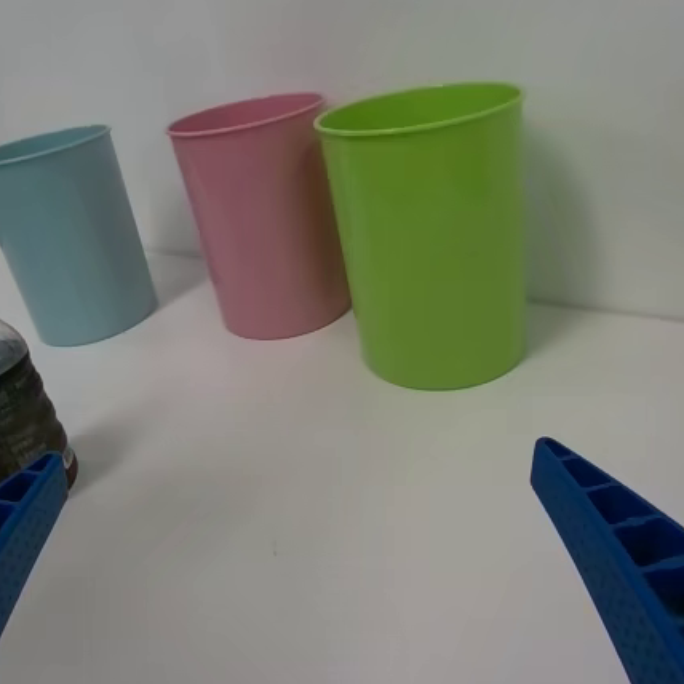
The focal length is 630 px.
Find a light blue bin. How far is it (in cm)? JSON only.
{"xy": [66, 222], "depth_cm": 66.6}
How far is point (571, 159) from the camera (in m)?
0.551
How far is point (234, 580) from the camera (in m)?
0.387
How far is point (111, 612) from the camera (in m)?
0.382
